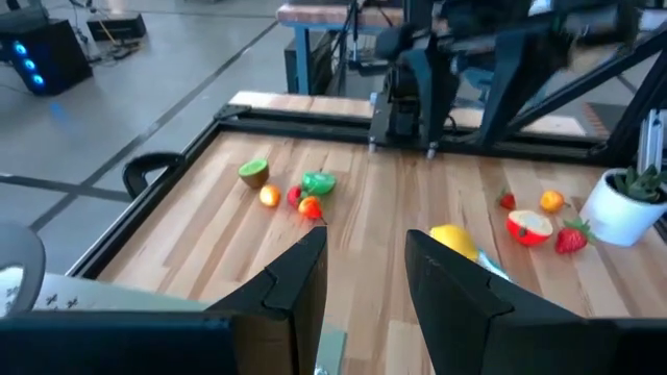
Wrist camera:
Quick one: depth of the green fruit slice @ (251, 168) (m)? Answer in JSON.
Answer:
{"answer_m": 0.54}
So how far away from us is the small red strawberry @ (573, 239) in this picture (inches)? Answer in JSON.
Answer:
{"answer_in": 17}
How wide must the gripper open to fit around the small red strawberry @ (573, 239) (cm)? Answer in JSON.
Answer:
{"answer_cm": 4}
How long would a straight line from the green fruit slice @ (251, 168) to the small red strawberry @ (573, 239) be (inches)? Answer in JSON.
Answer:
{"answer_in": 18}
